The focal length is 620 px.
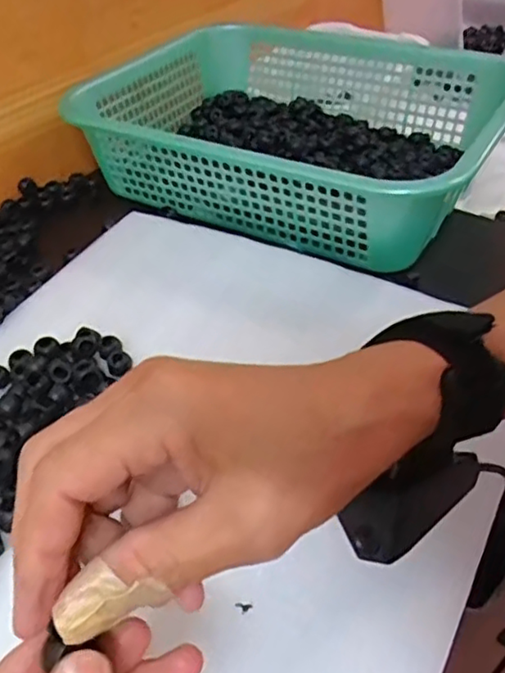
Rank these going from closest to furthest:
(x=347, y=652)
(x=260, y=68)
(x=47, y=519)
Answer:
(x=47, y=519) < (x=347, y=652) < (x=260, y=68)

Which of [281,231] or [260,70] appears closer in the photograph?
[281,231]

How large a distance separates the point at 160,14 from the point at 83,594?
4.644ft

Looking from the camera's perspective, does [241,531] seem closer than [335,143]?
Yes

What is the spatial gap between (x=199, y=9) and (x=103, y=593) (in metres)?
1.36

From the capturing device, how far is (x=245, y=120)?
2.242 ft

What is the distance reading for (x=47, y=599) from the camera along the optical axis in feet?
0.60

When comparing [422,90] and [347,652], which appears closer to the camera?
[347,652]

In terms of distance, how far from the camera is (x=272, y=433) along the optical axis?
0.625 feet

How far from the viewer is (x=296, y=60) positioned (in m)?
0.72

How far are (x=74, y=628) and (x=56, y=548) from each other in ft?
0.08

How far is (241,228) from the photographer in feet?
1.84

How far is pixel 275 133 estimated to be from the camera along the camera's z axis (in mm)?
653

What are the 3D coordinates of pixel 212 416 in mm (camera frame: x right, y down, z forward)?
(-12, 24, 184)

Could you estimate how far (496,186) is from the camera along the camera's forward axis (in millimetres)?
788

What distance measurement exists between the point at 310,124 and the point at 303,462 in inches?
22.06

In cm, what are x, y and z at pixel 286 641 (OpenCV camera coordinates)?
(1.6, 14.0, 29.0)

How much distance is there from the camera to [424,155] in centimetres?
63.9

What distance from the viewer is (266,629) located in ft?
0.96

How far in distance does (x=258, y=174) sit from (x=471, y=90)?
0.965 feet

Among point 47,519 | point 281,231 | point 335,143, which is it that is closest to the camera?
point 47,519

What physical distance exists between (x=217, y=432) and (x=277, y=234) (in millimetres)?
377

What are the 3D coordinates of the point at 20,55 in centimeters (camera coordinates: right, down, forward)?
(-23.8, -28.8, 62.0)
